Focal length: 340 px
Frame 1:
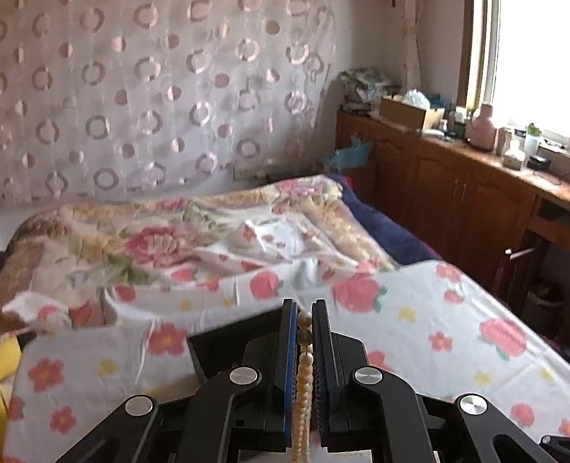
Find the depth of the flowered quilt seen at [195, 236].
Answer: 1.14m.
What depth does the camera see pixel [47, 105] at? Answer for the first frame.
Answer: 1.49m.
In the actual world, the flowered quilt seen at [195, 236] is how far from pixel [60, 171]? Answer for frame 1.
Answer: 1.24m.
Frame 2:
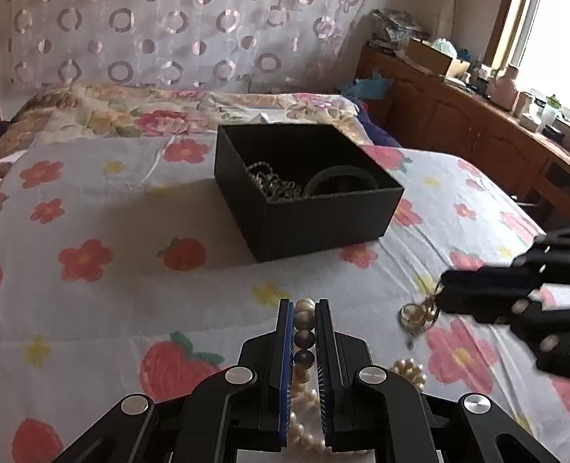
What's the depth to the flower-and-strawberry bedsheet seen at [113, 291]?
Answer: 0.21m.
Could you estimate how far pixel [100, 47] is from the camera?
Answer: 1.53m.
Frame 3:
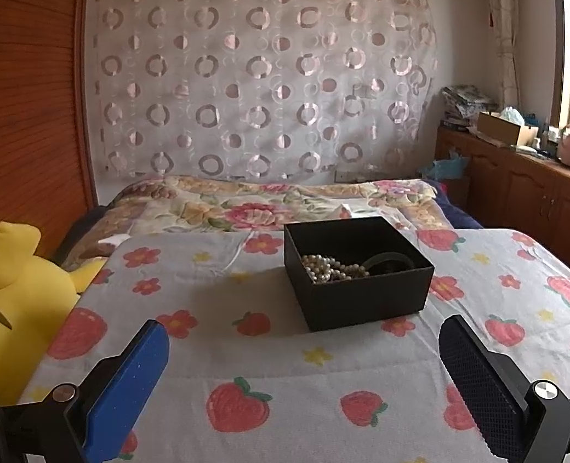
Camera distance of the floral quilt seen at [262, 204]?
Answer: 1.32m.
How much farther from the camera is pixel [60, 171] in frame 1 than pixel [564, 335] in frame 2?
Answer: 1.58m.
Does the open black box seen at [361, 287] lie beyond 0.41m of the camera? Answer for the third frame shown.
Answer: No.
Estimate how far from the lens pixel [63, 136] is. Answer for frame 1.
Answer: 1.61m.
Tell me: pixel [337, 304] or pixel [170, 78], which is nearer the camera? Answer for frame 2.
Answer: Pixel [337, 304].
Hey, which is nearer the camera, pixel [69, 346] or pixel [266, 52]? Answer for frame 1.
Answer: Pixel [69, 346].
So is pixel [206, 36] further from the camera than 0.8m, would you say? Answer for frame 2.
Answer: Yes.
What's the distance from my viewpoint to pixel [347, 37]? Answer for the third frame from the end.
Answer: 2.02m.
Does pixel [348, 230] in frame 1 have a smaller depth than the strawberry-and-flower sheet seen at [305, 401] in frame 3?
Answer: No.
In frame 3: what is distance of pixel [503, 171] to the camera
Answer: 1.55m.
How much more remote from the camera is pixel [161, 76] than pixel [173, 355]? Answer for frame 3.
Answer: 1.58m.
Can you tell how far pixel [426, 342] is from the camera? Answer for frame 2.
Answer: 0.22m.
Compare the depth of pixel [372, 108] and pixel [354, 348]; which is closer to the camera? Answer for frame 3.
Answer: Pixel [354, 348].
